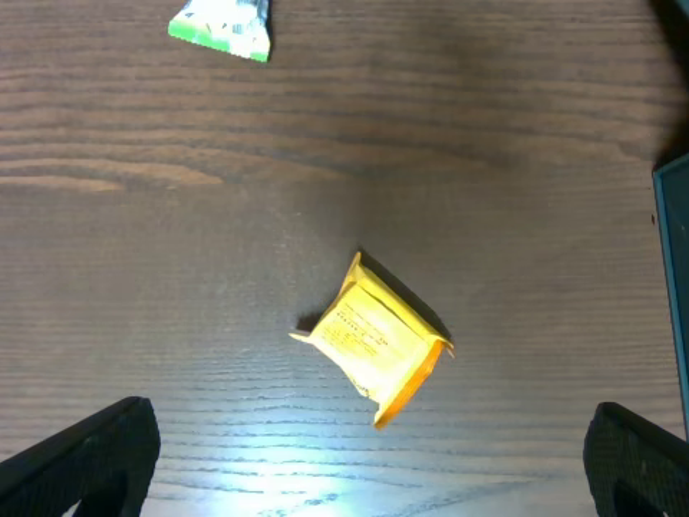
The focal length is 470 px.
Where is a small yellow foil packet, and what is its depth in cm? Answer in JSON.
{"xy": [372, 335], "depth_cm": 24.3}
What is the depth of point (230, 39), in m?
0.275
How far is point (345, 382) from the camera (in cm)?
26.7
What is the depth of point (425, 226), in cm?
27.6
